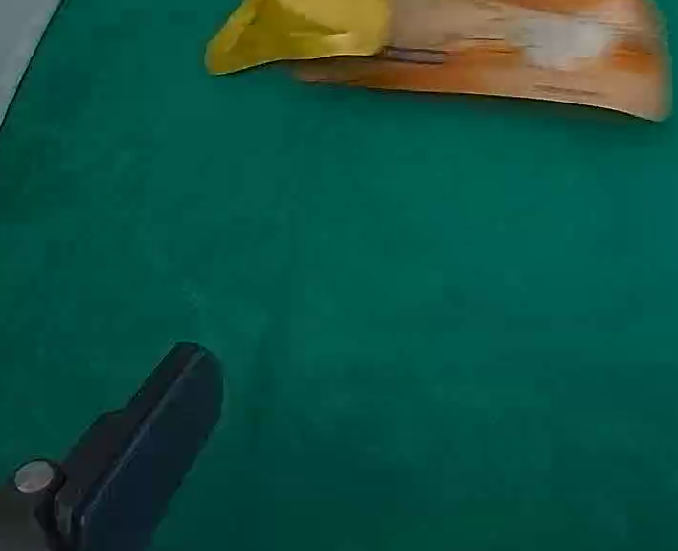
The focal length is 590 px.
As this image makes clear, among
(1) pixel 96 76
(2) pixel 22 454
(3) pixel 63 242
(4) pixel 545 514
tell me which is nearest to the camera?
(4) pixel 545 514

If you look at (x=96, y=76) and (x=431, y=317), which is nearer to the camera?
(x=431, y=317)

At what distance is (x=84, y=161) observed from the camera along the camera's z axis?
17.2cm

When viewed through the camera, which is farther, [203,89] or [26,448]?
[203,89]

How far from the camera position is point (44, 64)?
193 millimetres

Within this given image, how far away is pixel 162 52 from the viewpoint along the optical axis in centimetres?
18.6

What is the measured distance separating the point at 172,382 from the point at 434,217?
3.15 inches

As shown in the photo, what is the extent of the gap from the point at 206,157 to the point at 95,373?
0.225 ft

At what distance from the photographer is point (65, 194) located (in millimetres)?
168

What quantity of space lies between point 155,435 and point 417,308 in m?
0.072

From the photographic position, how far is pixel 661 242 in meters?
0.138

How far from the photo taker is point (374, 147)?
161mm

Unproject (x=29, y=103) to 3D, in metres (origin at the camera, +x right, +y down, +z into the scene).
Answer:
(-0.115, -0.055, 0.186)

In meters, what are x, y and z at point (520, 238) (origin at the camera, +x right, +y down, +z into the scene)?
(0.046, -0.009, 0.145)

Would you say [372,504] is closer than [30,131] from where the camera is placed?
Yes

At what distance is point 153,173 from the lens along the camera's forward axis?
167 mm

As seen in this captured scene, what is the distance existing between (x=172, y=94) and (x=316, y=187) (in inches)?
2.41

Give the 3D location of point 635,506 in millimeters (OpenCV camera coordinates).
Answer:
(64, 56, 116)

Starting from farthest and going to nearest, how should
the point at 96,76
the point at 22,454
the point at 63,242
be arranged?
the point at 96,76 > the point at 63,242 > the point at 22,454

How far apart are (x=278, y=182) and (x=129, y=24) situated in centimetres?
9.6

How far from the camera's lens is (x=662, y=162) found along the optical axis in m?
0.146

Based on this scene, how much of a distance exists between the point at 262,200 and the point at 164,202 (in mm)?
30

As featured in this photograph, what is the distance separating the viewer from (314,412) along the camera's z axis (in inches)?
5.35
